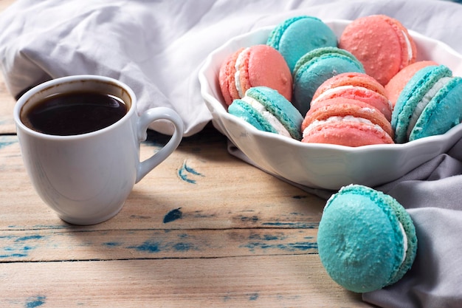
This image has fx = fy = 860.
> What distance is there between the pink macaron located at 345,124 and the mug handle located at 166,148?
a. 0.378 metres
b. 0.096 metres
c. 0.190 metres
b.
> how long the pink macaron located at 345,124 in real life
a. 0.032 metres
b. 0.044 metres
b.
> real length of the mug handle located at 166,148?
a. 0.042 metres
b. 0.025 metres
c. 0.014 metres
a.
